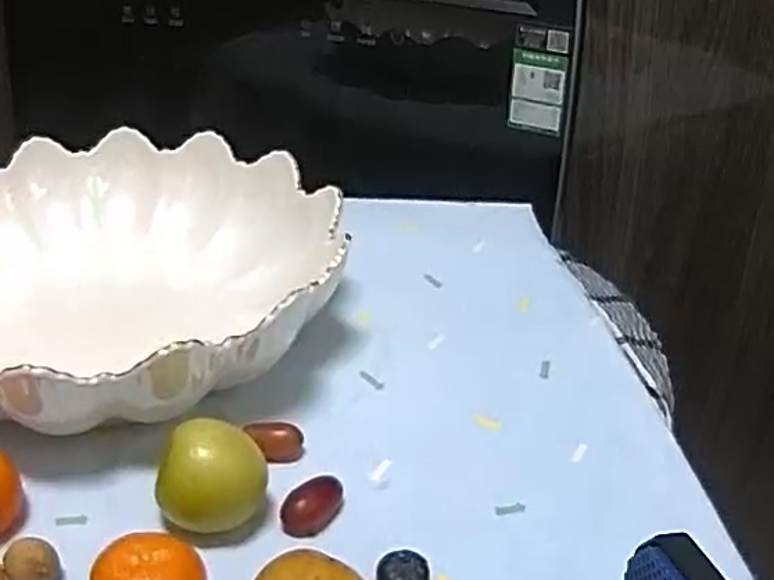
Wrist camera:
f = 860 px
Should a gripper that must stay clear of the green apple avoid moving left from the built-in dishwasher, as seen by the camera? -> yes
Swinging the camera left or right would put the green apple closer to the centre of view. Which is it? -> left
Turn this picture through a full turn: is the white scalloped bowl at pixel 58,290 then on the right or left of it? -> left
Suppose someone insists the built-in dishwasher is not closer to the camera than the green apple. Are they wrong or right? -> right
